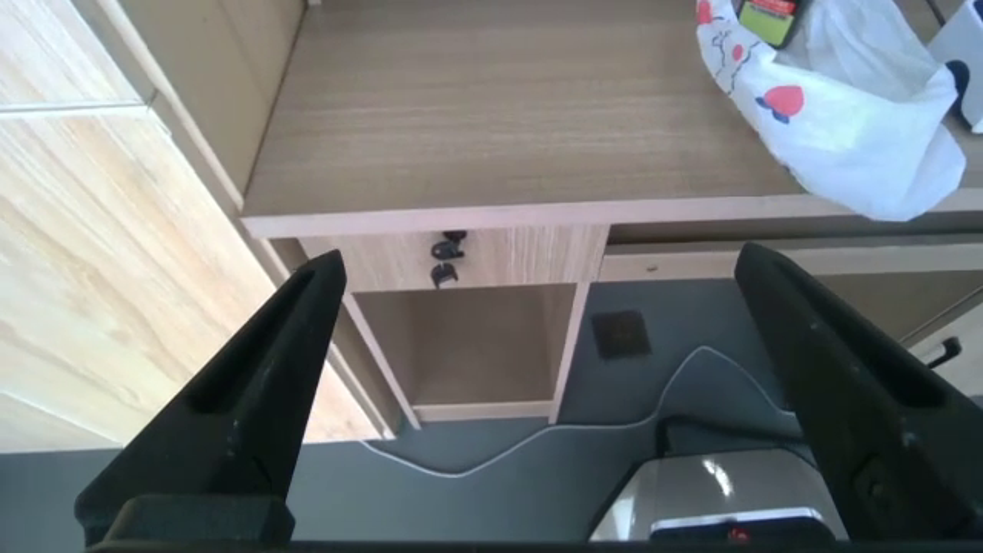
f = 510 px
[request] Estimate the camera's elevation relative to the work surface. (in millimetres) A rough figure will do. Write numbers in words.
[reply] three hundred sixteen millimetres
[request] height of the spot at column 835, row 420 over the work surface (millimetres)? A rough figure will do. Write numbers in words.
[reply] two hundred twenty-three millimetres
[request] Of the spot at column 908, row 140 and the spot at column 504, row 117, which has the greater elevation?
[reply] the spot at column 908, row 140
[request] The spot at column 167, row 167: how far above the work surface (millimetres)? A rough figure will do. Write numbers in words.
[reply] fifty-eight millimetres
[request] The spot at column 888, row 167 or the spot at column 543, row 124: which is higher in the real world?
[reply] the spot at column 888, row 167
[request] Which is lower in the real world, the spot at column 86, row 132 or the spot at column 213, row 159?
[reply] the spot at column 213, row 159
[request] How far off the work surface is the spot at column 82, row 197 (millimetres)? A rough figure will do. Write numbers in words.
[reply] thirty millimetres
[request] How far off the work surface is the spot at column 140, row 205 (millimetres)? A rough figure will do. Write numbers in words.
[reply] nineteen millimetres
